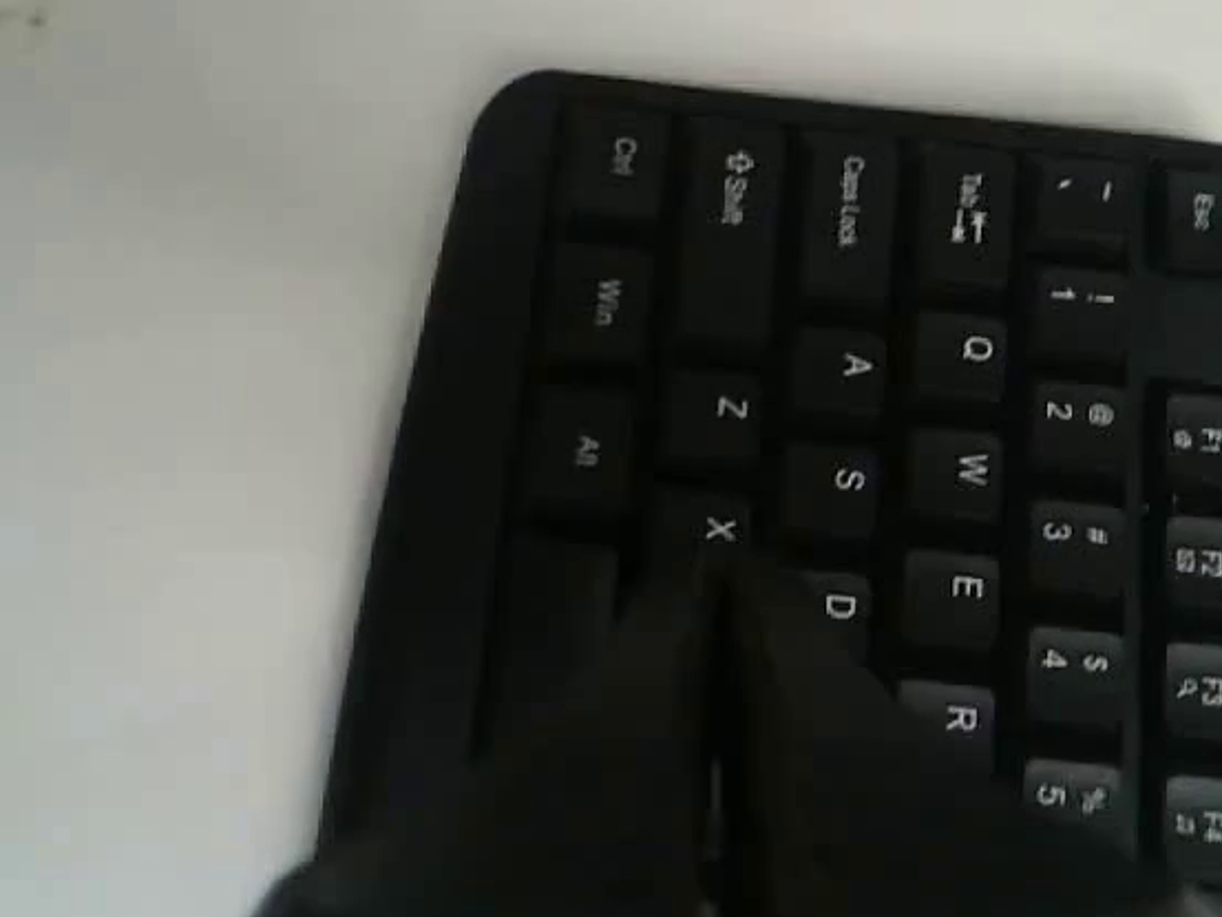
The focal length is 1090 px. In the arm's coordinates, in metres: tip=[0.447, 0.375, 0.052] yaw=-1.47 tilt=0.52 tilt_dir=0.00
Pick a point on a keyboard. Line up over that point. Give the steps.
Keyboard: at (975, 365)
Spot straight below the gripper: (687, 637)
Error right in the picture ≈ 0.043 m
Error up in the picture ≈ 0.043 m
Picture right, in the arm's axes = (cos(yaw), sin(yaw)) = (cos(-1.47), sin(-1.47)) = (0.101, -0.995)
Picture up, in the arm's axes = (-sin(yaw), cos(yaw)) = (0.995, 0.101)
Move = error right × picture right + error up × picture up = 0.043 × (0.101, -0.995) + 0.043 × (0.995, 0.101) = (0.047, -0.038) m
Goal = tip + move = (0.447, 0.375) + (0.047, -0.038) = (0.494, 0.337) m
Length of the move = √(0.047² + (-0.038)²) = 0.060 m
Lined up already (within 0.02 m)? 0.060 ≥ 0.02, so no
